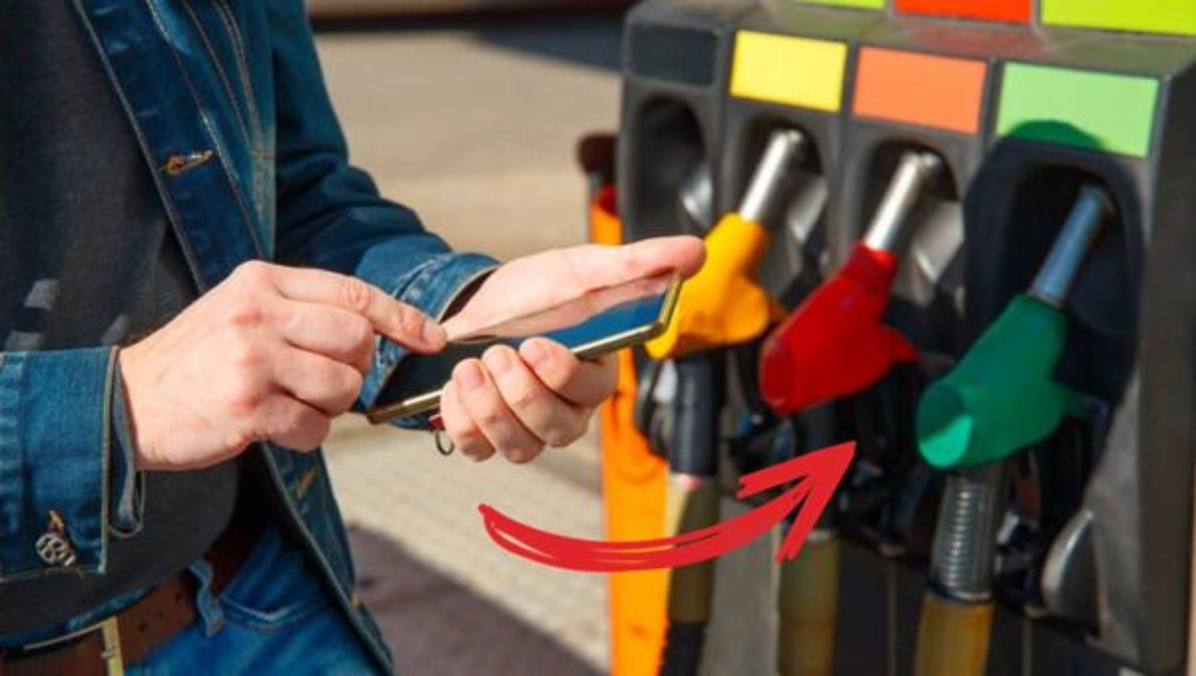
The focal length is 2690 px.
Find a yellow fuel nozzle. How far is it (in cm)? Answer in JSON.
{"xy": [732, 266], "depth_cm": 224.6}
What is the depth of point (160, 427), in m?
1.701
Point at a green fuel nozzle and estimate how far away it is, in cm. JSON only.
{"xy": [1013, 361], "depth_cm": 206.1}
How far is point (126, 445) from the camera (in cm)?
172.1
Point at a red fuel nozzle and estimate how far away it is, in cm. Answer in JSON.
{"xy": [848, 312], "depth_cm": 216.0}
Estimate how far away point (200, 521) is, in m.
1.963
